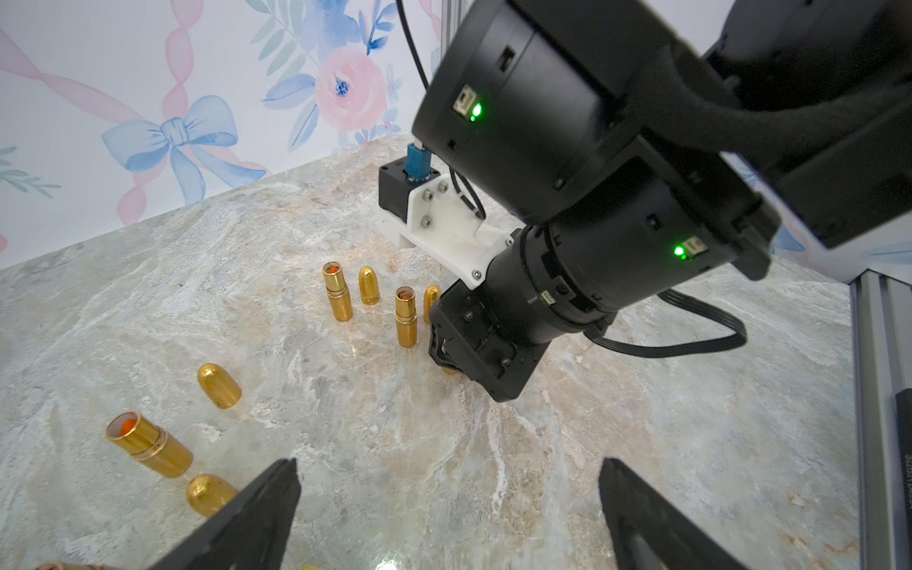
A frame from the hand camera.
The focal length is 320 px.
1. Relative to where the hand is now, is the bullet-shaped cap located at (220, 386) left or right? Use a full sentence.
The bullet-shaped cap located at (220, 386) is positioned to the gripper's left.
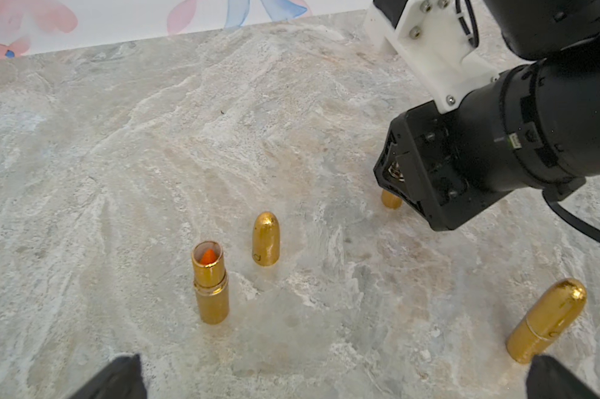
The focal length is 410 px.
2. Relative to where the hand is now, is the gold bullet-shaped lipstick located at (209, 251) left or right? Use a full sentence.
The gold bullet-shaped lipstick located at (209, 251) is positioned to the gripper's left.
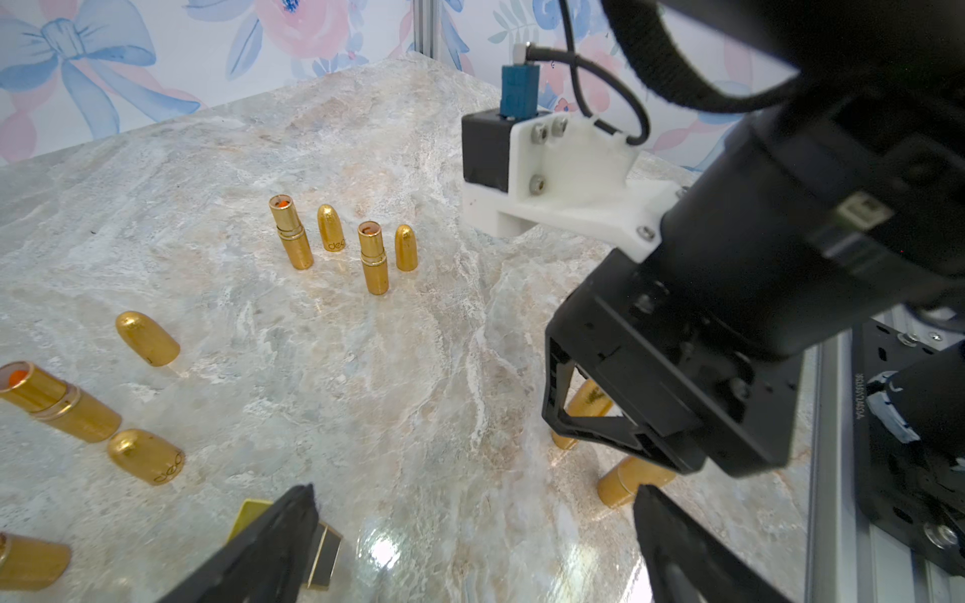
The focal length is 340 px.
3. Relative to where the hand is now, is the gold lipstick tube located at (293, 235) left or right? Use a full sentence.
The gold lipstick tube located at (293, 235) is positioned to the gripper's left.
